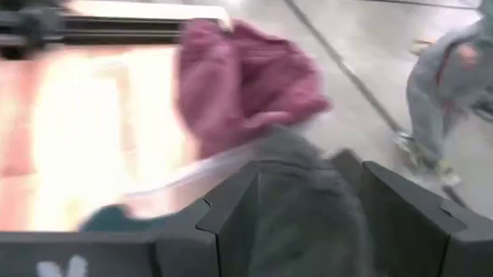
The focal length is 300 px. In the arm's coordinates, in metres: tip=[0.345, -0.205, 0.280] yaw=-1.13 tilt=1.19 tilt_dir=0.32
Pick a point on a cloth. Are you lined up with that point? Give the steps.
Cloth: at (249, 76)
Going straight down, the gripper lands: below the picture
Error right in the picture ≈ -0.015 m
Error up in the picture ≈ 0.236 m
Picture right, in the arm's axes = (cos(yaw), sin(yaw)) = (cos(-1.13), sin(-1.13)) = (0.427, -0.904)
Picture up, in the arm's axes = (-sin(yaw), cos(yaw)) = (0.904, 0.427)
Move = error right * picture right + error up * picture up = -0.015 * (0.427, -0.904) + 0.236 * (0.904, 0.427) = (0.207, 0.114) m
Goal = tip + move = (0.345, -0.205) + (0.207, 0.114) = (0.552, -0.091) m
Distance to move = sqrt(0.207^2 + 0.114^2) = 0.236 m
Lined up (within 0.02 m)? 0.236 >= 0.02, so no
